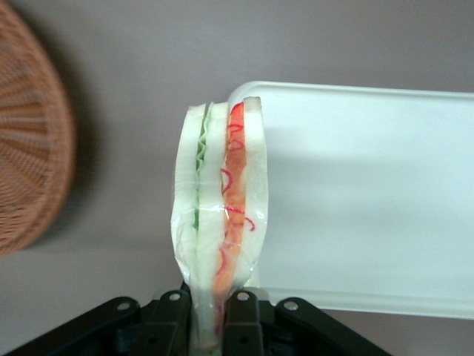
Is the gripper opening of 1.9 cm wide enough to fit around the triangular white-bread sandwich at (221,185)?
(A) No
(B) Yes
A

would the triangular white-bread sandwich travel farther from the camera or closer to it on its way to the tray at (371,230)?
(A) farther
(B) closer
A

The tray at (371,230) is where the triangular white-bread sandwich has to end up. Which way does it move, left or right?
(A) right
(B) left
A

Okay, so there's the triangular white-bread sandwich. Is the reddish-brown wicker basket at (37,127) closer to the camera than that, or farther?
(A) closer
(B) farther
B

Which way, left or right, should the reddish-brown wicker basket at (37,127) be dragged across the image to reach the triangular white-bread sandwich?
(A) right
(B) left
A

